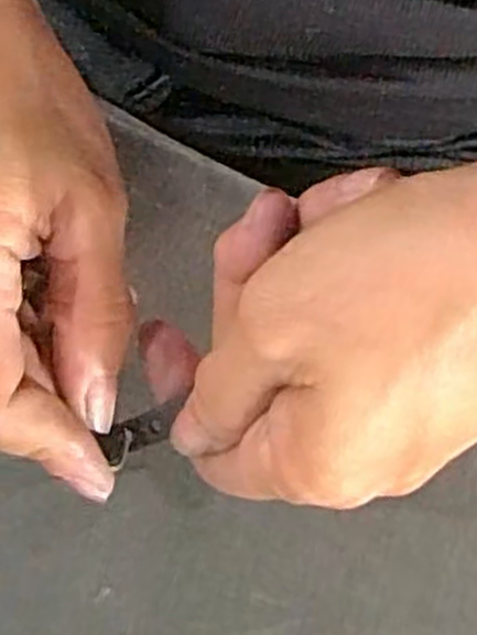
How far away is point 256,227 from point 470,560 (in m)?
0.116

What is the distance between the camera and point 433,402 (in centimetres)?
15.9

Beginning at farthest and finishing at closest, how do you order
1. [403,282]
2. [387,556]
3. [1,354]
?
[387,556], [1,354], [403,282]

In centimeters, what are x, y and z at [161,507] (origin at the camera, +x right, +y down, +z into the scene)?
(-2.1, 5.2, 24.1)

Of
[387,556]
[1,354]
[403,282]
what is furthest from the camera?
[387,556]

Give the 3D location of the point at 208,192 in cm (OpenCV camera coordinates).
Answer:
(-0.9, -3.9, 26.2)

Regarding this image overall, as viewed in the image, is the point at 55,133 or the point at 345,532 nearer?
the point at 55,133

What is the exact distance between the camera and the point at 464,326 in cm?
15.0

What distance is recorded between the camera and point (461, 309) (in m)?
0.149

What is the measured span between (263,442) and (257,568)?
0.069 m

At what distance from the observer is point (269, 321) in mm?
167

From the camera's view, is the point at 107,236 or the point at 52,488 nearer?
the point at 107,236

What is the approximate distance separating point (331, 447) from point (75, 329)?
0.237 feet

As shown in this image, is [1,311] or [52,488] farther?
[52,488]

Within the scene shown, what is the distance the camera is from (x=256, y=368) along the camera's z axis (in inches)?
6.87

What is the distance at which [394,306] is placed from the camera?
0.154 meters

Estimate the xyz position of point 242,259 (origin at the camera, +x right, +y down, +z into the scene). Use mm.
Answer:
(1, -13, 195)

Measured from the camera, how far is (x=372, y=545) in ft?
0.793

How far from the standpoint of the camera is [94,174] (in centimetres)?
20.7

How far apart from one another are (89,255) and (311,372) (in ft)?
0.230

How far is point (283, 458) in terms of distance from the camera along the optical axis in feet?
0.585

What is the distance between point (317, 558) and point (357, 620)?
0.060 ft

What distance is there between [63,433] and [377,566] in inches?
3.77
